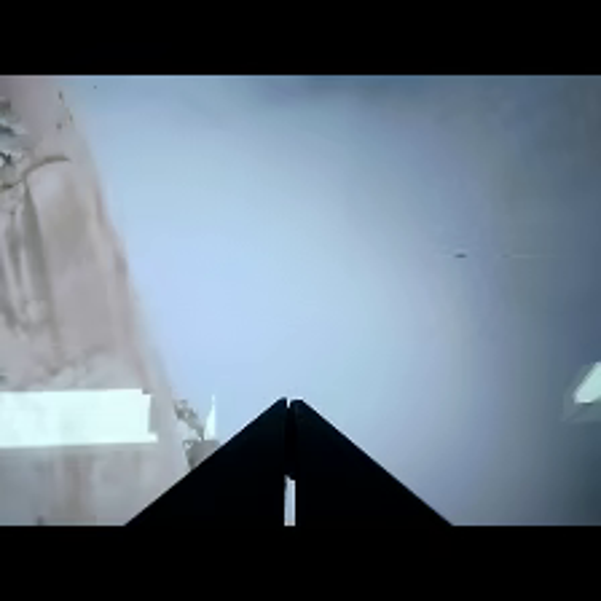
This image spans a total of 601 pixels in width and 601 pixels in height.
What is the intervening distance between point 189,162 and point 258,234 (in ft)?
0.231

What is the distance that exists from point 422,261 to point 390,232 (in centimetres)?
3.2

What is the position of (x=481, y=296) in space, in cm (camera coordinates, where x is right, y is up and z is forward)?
(15.0, 1.2, 47.9)

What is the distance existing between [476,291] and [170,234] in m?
0.227

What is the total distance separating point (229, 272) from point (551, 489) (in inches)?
11.40

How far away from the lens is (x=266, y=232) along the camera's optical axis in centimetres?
45.9

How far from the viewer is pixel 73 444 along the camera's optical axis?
1.426ft

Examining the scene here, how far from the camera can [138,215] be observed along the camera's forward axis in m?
0.447

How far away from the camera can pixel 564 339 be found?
0.486 m

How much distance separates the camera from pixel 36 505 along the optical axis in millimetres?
430

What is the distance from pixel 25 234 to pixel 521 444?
1.265 ft

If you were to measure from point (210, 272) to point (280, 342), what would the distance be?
0.069 m

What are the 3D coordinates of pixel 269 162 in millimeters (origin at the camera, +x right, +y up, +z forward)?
(-8, 107, 462)

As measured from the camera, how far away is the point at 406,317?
1.543 ft

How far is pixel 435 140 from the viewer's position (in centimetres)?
47.9

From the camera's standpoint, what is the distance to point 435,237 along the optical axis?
47.6cm

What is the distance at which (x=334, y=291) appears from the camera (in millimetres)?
464

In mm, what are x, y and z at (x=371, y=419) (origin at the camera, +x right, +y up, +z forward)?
(66, -78, 464)
